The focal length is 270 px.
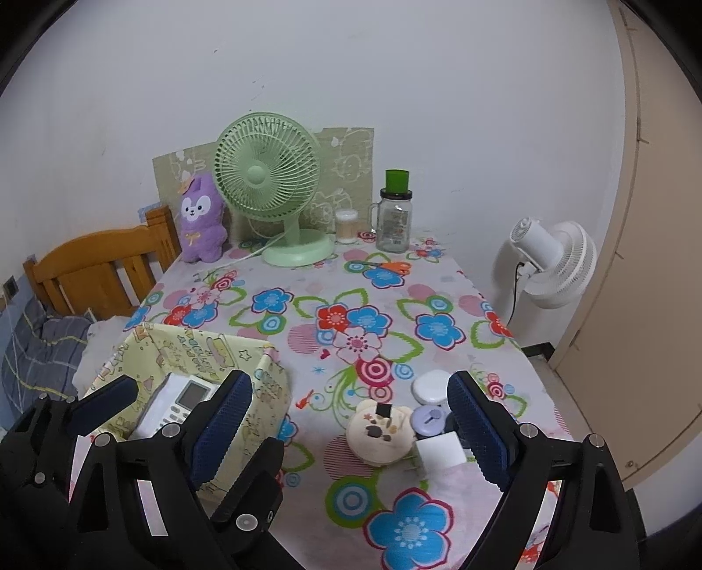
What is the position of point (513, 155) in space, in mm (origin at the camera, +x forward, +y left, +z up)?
(611, -492, 433)

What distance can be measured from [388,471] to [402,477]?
1.6cm

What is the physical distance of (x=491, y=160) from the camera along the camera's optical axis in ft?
2.045

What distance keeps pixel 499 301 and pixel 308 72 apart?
3.262 ft

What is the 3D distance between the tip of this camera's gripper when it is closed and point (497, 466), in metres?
0.082

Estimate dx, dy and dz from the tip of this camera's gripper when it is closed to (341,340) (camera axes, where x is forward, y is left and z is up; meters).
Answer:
(0.264, 0.012, -0.022)

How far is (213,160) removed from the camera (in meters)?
0.422

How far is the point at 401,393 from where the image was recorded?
0.315 metres

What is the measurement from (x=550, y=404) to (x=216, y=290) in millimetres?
616

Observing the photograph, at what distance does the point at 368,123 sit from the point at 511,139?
43.1 cm

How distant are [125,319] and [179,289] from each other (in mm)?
220

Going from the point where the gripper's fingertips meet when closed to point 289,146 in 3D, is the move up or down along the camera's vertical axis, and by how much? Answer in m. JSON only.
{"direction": "up", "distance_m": 0.295}

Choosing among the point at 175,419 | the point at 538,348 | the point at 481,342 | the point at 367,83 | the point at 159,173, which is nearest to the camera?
the point at 175,419

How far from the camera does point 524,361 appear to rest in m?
0.342

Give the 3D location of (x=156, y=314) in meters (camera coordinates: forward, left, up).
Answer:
(0.443, 0.387, -0.028)

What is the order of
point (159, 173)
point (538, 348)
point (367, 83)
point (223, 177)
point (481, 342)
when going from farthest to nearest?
point (538, 348)
point (159, 173)
point (367, 83)
point (223, 177)
point (481, 342)

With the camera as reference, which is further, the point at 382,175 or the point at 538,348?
the point at 538,348

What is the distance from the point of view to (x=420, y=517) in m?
0.190

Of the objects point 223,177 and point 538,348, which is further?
point 538,348

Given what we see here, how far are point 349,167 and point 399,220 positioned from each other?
201 mm

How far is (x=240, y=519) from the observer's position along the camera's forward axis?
0.061 metres

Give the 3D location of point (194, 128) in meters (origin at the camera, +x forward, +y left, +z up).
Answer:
(0.501, 0.395, 0.439)

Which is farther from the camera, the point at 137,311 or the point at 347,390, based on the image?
the point at 137,311

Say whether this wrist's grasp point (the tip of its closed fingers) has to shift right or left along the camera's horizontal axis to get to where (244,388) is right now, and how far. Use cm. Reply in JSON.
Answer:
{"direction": "left", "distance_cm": 4.5}

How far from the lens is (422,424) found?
261 millimetres

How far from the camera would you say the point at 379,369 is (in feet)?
1.141

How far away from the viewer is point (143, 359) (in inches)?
10.47
